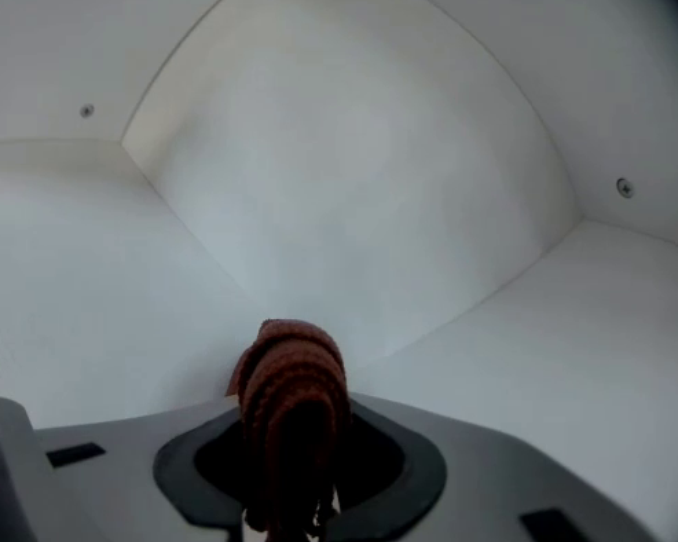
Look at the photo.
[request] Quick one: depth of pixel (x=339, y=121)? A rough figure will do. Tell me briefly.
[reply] Around 14 centimetres.
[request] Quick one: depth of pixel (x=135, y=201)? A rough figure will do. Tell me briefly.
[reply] Around 13 centimetres.
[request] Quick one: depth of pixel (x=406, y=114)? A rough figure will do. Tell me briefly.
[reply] Around 14 centimetres.
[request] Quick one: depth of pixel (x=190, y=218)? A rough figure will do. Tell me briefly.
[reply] Around 17 centimetres.
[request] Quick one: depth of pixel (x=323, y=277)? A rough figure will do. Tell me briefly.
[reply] Around 18 centimetres.
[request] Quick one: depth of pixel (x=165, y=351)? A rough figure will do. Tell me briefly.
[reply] Around 10 centimetres.
